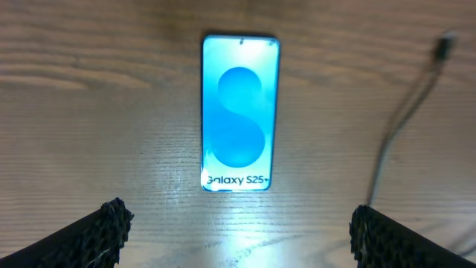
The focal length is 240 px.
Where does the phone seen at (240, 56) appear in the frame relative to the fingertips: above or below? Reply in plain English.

In the frame, the phone seen at (240, 56) is above the fingertips.

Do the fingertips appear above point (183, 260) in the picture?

Yes.

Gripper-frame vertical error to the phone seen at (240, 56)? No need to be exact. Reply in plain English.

The TCP, moving up or down in the gripper frame to center on the phone seen at (240, 56), needs to go 4 centimetres up.

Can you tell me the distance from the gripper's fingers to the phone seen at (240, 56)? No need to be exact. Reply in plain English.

The fingertips are 17 centimetres from the phone seen at (240, 56).

